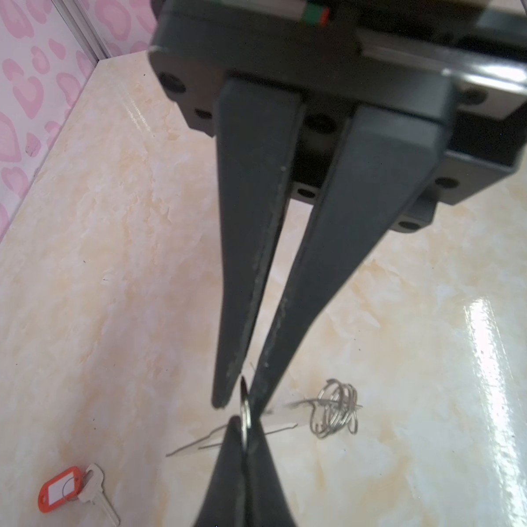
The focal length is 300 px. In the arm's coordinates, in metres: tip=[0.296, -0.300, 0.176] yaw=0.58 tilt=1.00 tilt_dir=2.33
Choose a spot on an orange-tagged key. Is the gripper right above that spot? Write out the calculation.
Orange-tagged key: pixel (61, 487)
Spot straight below the gripper: (296, 436)
Gap right in the picture ≈ -0.211 m
Gap up in the picture ≈ -0.035 m
Picture right, in the arm's axes = (cos(yaw), sin(yaw)) = (cos(0.58), sin(0.58)) = (0.836, 0.548)
Picture up, in the arm's axes = (-sin(yaw), cos(yaw)) = (-0.548, 0.836)
Move = gap right × picture right + gap up × picture up = -0.211 × (0.836, 0.548) + (-0.035) × (-0.548, 0.836) = (-0.157, -0.145) m
Target = tip + move = (0.296, -0.300) + (-0.157, -0.145) = (0.139, -0.445) m
Distance to move = √((-0.157)² + (-0.145)²) = 0.214 m
Lined up (within 0.02 m)? 0.214 ≥ 0.02, so no
